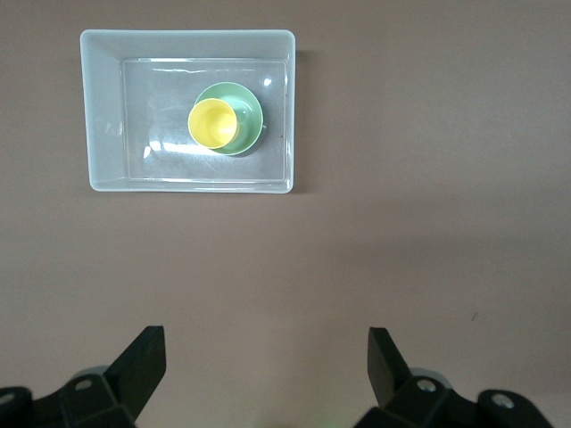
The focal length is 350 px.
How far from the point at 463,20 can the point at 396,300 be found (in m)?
0.514

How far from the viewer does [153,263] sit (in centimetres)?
65.9

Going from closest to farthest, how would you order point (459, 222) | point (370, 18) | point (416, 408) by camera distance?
point (416, 408), point (370, 18), point (459, 222)

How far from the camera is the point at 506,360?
2.230 ft

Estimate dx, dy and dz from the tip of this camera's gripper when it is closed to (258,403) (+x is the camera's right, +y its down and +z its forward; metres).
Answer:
(-0.051, 0.315, 0.534)

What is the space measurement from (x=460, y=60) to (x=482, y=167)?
0.193 meters

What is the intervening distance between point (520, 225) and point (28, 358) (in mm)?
994

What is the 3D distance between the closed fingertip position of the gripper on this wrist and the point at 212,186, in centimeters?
48.5

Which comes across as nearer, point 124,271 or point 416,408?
point 416,408

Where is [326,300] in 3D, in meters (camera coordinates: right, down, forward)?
(0.073, 0.158, 0.666)

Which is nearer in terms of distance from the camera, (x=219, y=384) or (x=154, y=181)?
(x=154, y=181)

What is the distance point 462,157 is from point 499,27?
0.227 m

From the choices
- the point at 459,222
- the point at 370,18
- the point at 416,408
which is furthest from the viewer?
the point at 459,222

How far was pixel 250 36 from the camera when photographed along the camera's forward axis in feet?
1.675

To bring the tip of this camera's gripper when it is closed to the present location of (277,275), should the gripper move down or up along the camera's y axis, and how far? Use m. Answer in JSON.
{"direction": "down", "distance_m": 0.048}

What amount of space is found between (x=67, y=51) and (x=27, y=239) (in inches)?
14.03

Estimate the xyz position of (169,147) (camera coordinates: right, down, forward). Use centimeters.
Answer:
(-21.6, -12.8, 62.9)

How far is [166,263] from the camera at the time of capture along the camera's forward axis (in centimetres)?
65.9

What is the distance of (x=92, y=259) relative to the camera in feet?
2.162

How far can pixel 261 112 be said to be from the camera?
58.4 centimetres

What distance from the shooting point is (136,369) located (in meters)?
0.124

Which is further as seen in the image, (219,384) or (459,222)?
(219,384)

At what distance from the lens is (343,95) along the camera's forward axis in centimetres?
61.2

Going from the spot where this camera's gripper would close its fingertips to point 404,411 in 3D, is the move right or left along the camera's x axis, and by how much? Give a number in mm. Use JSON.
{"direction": "right", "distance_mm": 41}

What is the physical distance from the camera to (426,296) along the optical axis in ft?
2.173

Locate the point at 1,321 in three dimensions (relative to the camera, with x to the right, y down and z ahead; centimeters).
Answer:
(-56.8, 20.5, 67.9)

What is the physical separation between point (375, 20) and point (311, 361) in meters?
0.641
